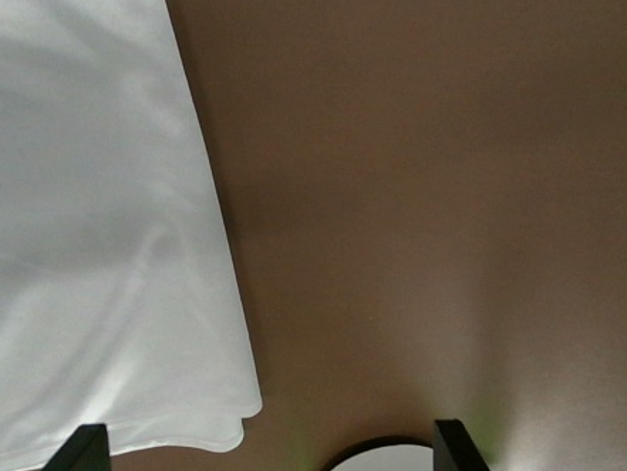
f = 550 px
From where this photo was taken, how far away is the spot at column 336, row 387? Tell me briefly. Approximately 0.469 m.
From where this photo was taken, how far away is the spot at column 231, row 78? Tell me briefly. Approximately 0.319 m.
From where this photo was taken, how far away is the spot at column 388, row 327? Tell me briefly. Approximately 0.441 m.
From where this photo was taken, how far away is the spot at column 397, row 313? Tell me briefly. Approximately 0.434 m.
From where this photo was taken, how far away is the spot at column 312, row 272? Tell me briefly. Approximately 0.401 m.
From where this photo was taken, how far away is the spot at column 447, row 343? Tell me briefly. Approximately 0.459 m.
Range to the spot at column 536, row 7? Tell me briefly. About 0.322 m.
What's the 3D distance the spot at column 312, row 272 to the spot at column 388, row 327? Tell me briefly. Somewhere around 0.087 m.
